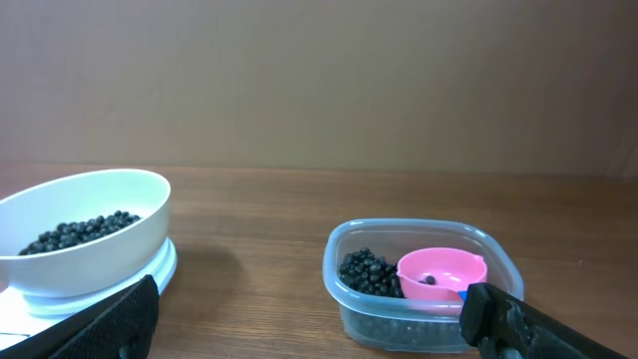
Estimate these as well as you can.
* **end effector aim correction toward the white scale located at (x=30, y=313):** 257 millimetres left, 159 millimetres down
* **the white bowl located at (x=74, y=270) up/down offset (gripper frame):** 106 millimetres down
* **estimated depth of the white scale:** 288 millimetres
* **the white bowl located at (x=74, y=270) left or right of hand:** left
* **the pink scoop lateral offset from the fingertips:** 135 millimetres right
